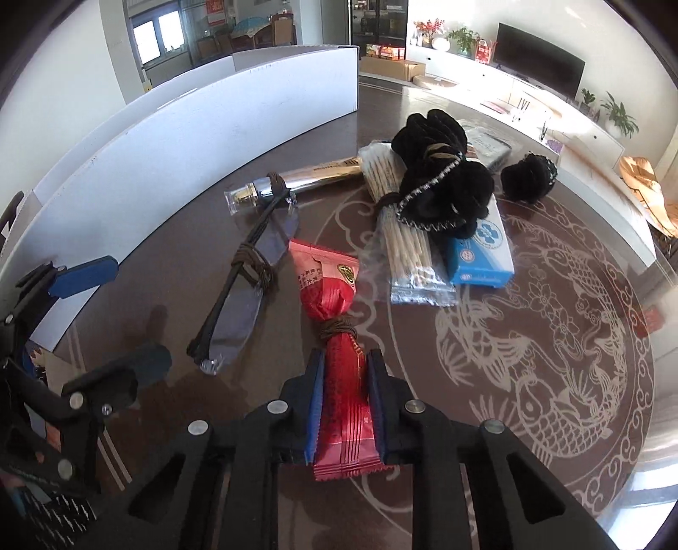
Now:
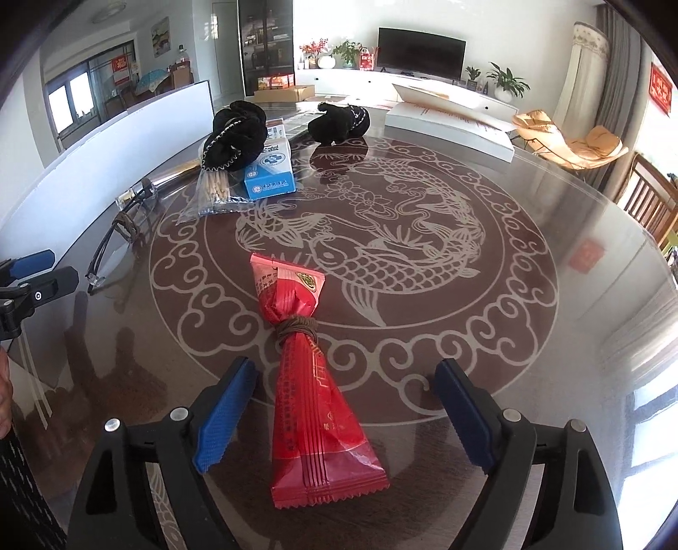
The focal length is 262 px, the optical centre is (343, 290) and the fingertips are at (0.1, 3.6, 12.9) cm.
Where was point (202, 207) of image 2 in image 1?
[396, 285]
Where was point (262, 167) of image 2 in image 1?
[479, 248]
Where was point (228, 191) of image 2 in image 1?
[432, 272]
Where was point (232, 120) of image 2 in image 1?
[442, 150]
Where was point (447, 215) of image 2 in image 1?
[610, 357]
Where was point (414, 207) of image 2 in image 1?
[593, 342]
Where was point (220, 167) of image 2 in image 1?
[424, 226]
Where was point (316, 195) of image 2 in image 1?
[520, 300]
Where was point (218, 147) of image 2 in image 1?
[428, 196]
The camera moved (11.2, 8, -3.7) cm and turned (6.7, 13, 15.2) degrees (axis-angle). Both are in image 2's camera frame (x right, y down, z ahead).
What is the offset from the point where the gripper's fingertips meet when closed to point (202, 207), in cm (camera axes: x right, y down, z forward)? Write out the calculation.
Match in image 1: (396, 285)
Lens distortion: too large to triangulate
Estimated depth ≈ 18.2 cm
Right of the camera ≈ -11.4 cm
Down from the camera ≈ -6.7 cm
From the fingertips = (right, down, depth) − fingertips = (-11.4, -6.7, 18.2) − (0.1, 3.6, 12.9) = (-11.5, -10.3, 5.3) cm
Between the fingers? no
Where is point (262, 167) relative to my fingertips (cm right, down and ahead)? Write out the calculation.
Match in image 1: (479, 248)
Lens distortion: too large to triangulate
Estimated depth ≈ 20.1 cm
Right of the camera ≈ -7.0 cm
Down from the camera ≈ -10.6 cm
From the fingertips = (right, down, depth) − fingertips = (-7.0, -10.6, 20.1) − (0.1, 3.6, 12.9) = (-7.1, -14.2, 7.2) cm
Between the fingers? no
